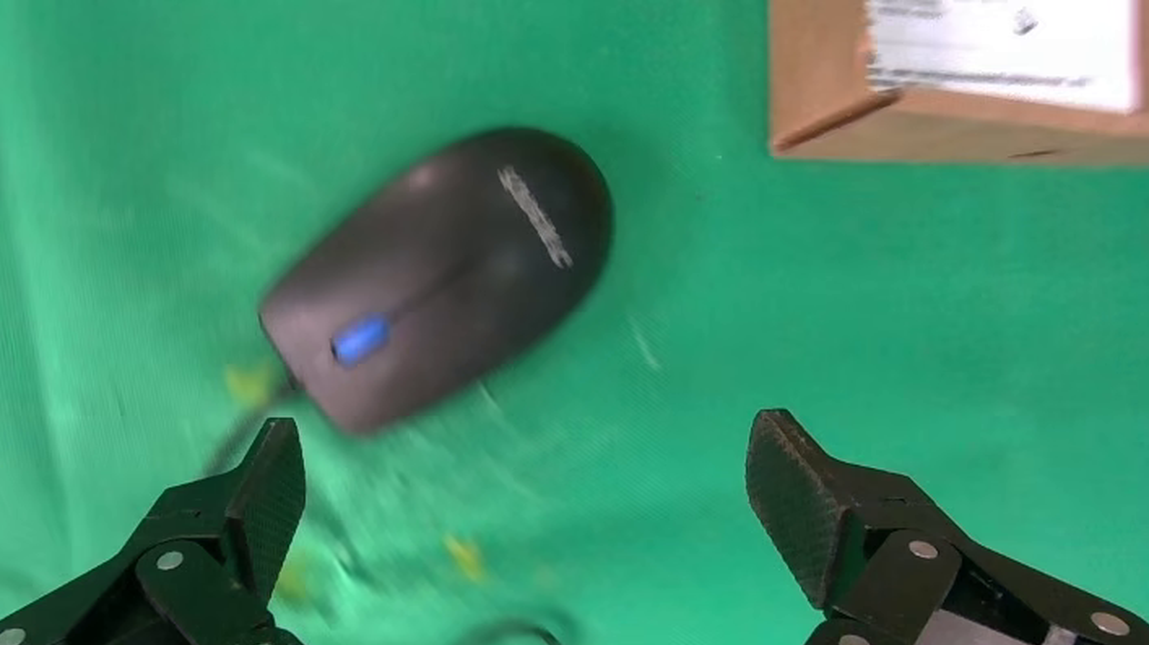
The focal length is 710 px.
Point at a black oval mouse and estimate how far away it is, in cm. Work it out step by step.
Position in the image: (457, 267)
Endpoints: (294, 381), (596, 167)
Size in pixels = sqrt((596 - 294)**2 + (381 - 167)**2) = 370 px
Physical size ~ 11.0 cm
Distance = focal length * physical size / size in pixels = 710 * 11.0 / 370 = 21.1 cm
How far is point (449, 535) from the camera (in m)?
0.22
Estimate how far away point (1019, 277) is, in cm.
25.2
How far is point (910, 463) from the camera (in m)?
0.25
